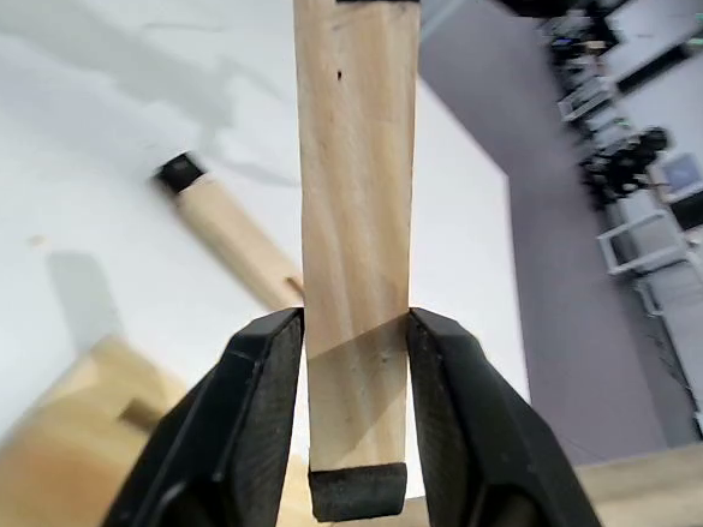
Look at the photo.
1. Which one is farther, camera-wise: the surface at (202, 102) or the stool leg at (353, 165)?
The surface at (202, 102).
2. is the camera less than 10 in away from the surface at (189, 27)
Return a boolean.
False
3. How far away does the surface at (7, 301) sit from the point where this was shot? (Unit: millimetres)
186 mm.
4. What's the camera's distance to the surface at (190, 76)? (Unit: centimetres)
33.3 cm.
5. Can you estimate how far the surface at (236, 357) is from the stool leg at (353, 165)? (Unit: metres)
0.057 m.
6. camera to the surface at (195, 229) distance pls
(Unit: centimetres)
27.2 cm.
